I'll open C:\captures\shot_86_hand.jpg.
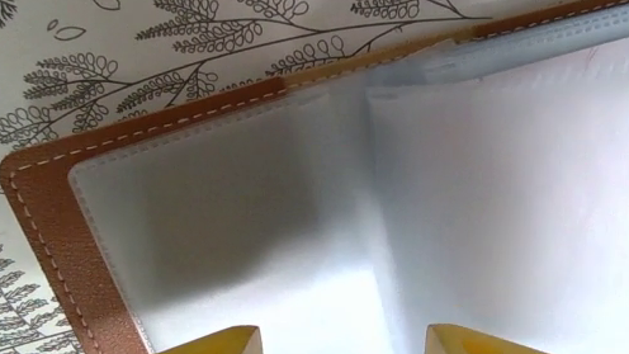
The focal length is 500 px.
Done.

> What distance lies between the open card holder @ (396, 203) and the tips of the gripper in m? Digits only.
0.036
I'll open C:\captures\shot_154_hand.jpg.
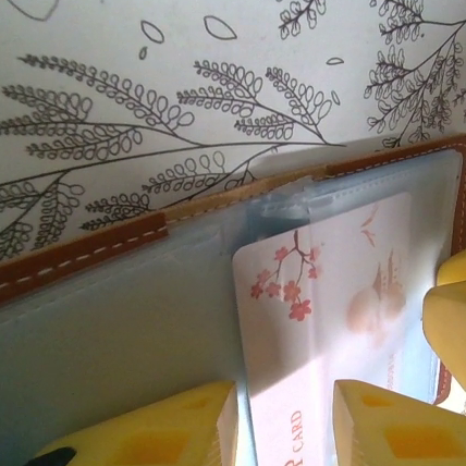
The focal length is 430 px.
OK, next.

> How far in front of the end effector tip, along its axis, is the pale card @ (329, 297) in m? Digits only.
0.019
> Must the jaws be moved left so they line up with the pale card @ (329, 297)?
No.
